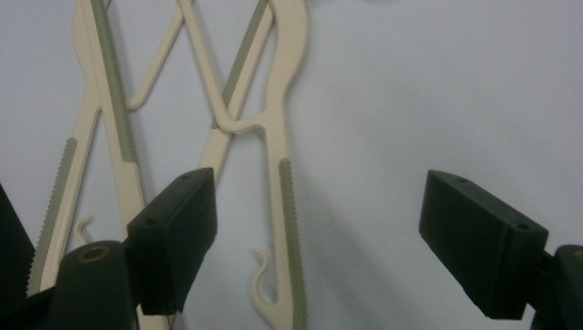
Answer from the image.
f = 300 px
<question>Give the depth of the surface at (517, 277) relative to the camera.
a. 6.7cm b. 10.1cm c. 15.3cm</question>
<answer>a. 6.7cm</answer>
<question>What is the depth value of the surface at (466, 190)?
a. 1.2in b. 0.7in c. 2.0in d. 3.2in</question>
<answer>d. 3.2in</answer>
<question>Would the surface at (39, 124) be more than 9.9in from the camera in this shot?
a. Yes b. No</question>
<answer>b. No</answer>
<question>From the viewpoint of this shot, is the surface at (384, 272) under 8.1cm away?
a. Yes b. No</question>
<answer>b. No</answer>
